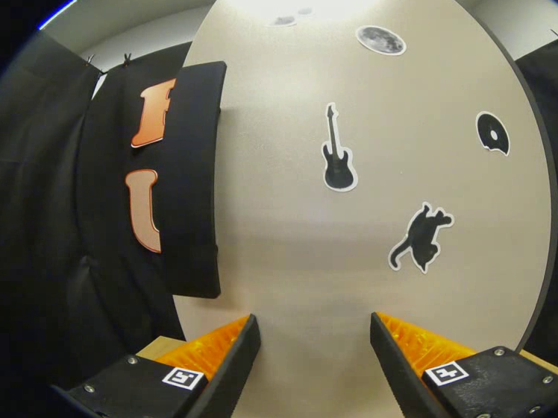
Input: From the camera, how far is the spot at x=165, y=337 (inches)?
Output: 27.6 inches
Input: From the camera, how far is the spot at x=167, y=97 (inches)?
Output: 30.0 inches
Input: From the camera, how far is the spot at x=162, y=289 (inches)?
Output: 31.3 inches
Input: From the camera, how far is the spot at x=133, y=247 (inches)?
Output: 31.6 inches
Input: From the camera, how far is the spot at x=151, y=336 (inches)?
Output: 33.3 inches
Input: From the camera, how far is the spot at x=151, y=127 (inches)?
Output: 30.0 inches
